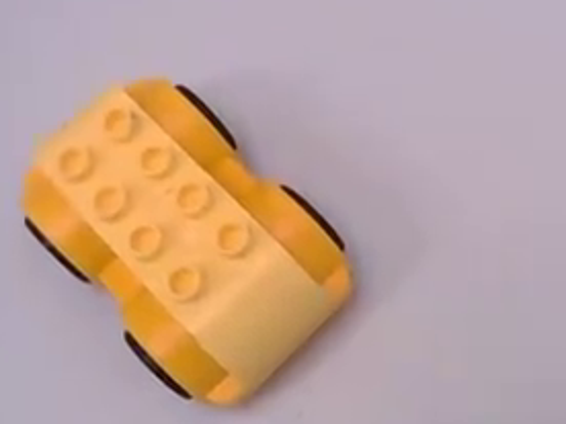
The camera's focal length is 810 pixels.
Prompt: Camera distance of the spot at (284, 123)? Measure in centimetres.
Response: Approximately 26.0cm.

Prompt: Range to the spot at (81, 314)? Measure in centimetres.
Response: Approximately 25.1cm.

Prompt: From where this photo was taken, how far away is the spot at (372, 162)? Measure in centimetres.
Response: Approximately 24.9cm.

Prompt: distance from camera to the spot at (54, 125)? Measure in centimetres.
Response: Approximately 27.6cm.

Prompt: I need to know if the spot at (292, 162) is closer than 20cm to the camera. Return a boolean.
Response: False

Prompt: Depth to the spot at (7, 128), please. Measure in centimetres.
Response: Approximately 27.9cm.

